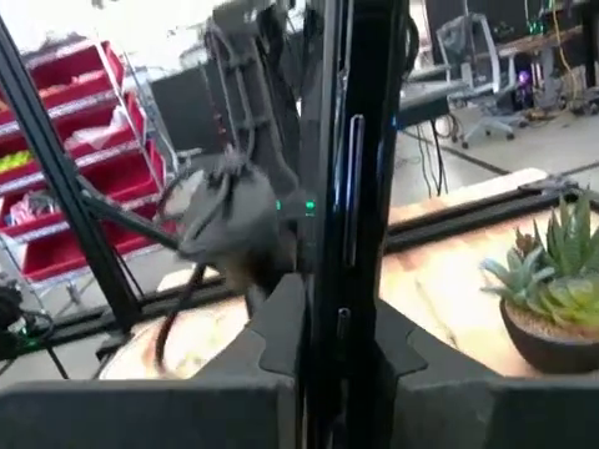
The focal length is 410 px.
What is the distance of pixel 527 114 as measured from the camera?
4232mm

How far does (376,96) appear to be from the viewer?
0.064 meters

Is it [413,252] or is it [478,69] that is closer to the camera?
[413,252]

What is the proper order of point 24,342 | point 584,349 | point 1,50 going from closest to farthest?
1. point 584,349
2. point 1,50
3. point 24,342

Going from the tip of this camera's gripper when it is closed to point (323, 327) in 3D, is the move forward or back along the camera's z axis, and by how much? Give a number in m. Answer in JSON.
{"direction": "back", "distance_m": 0.036}

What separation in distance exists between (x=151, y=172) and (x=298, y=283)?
9.256ft

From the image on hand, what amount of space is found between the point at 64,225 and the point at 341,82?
2.996 meters

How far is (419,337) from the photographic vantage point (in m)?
0.070

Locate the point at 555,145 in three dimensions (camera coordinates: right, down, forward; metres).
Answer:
(2.133, -0.661, 3.441)

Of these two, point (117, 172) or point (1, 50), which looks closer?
point (1, 50)

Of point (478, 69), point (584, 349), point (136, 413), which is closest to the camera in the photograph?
point (136, 413)

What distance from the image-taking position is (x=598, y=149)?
3098mm

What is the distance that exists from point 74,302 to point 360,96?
3.535 metres

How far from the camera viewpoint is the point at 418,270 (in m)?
0.585

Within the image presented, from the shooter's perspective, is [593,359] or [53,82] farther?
[53,82]

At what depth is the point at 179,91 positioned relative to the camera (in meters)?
4.000

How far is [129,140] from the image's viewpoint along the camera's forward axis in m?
2.625

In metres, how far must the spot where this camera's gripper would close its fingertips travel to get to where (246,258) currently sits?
0.119

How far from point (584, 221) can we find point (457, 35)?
400.0 centimetres

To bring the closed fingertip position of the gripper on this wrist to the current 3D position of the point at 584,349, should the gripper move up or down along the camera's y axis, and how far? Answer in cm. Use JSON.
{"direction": "down", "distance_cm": 7.3}

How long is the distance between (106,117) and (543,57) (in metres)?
4.184

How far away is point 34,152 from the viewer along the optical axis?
58.3 cm

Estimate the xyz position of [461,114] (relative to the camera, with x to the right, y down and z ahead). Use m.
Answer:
(1.648, -1.130, 4.205)

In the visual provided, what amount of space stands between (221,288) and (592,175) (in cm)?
294.0

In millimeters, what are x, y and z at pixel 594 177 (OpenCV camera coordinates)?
(1912, -304, 2687)

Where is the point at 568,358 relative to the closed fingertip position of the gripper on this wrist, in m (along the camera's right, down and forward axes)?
(0.198, 0.083, 0.204)

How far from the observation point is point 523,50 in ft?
13.423
